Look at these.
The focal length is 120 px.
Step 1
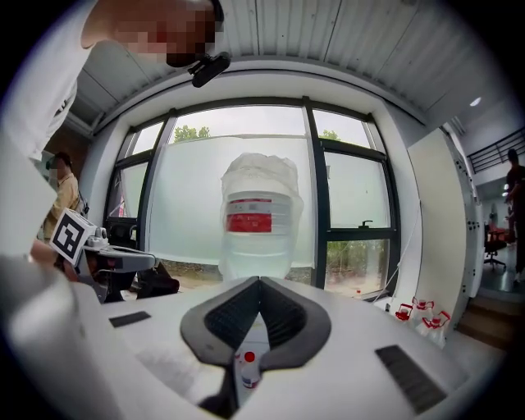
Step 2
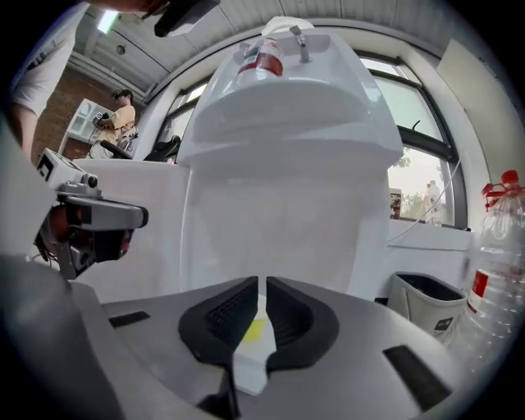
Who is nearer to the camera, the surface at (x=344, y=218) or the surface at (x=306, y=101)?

surface at (x=306, y=101)

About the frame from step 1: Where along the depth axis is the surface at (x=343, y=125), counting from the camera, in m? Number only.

1.110

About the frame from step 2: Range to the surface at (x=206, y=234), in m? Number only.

0.173

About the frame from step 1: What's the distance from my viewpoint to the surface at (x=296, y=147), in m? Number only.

1.051

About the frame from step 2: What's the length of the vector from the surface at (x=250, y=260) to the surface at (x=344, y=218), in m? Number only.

0.117

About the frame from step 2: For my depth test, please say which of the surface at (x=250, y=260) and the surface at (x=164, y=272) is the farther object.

surface at (x=164, y=272)

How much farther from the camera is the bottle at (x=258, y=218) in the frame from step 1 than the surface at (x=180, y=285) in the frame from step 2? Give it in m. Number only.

0.157

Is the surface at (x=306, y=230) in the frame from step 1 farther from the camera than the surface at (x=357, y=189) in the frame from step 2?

yes

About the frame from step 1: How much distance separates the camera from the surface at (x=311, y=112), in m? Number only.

1.016

